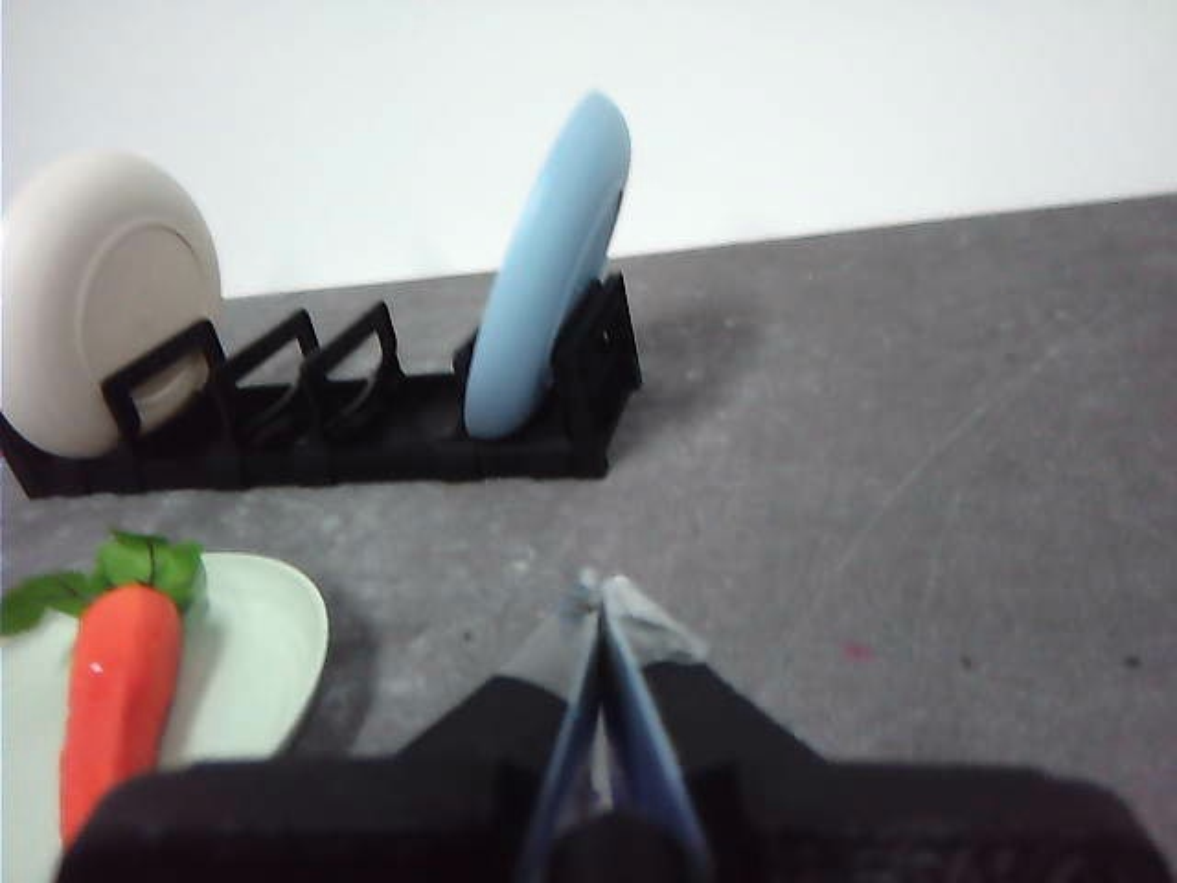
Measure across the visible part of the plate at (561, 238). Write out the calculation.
Actual size ≈ 17.9 cm
Opposite edges: (482, 436), (617, 110)
Size in the image = √((617 - 482)² + (436 - 110)²) = 353 px
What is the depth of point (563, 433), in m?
0.452
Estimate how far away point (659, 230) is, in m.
0.783
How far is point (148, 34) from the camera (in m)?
0.783
